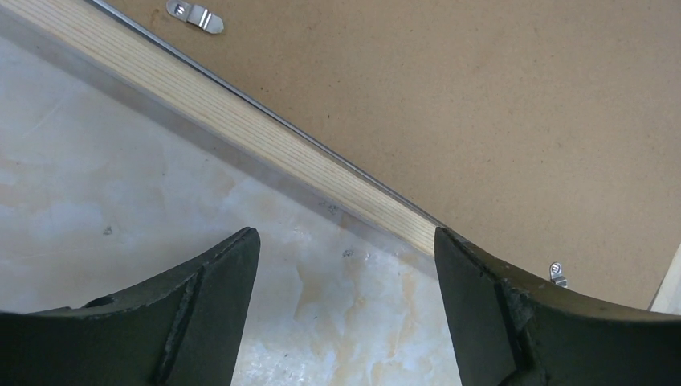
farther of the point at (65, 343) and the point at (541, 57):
The point at (541, 57)
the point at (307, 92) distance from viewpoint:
16.1 cm
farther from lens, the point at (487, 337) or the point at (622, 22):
The point at (622, 22)
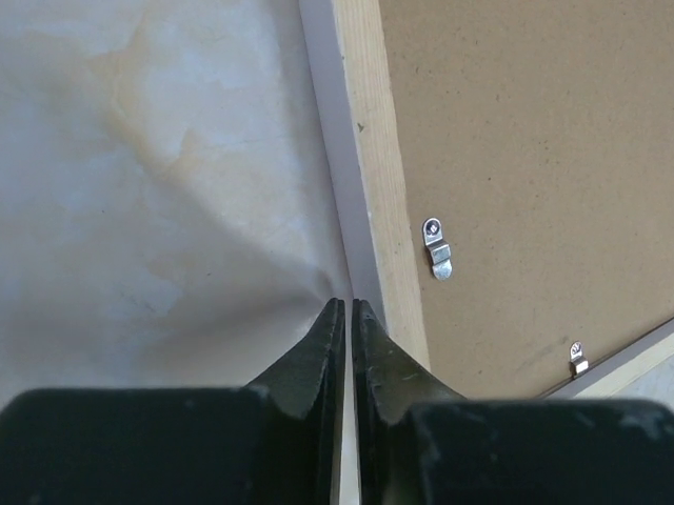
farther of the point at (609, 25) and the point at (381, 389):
The point at (609, 25)
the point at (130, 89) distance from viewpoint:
12.1 cm
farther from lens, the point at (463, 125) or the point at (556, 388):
The point at (556, 388)
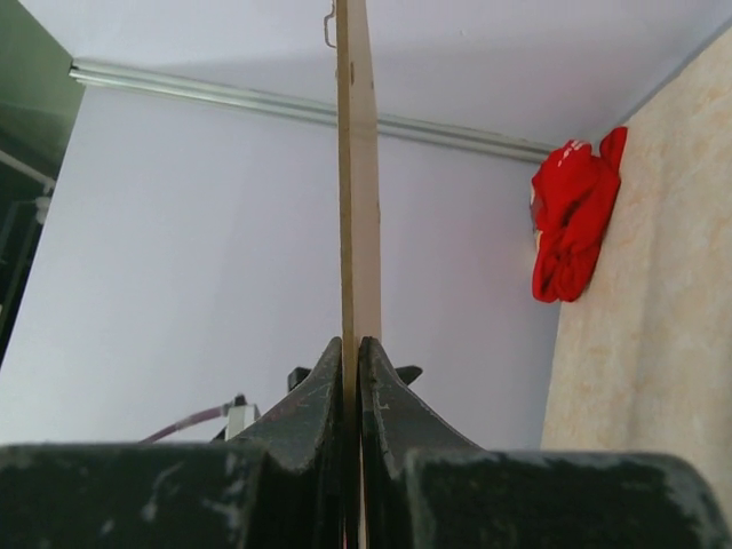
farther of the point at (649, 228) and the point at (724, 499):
The point at (649, 228)
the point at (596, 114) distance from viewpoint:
74.7 cm
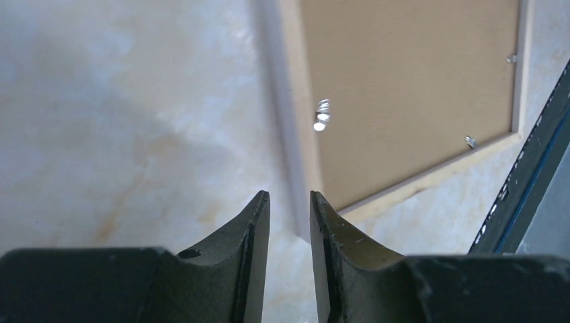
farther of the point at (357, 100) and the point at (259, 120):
The point at (357, 100)
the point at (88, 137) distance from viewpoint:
15.5 cm
